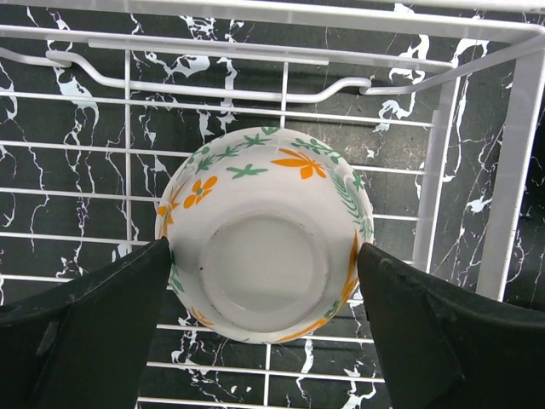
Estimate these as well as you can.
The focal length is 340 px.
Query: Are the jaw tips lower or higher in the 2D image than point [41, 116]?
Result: lower
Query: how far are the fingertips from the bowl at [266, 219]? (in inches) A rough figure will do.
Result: 1 inch
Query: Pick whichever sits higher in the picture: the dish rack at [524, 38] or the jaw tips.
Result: the dish rack at [524, 38]
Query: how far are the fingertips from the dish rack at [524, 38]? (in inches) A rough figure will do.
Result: 5 inches
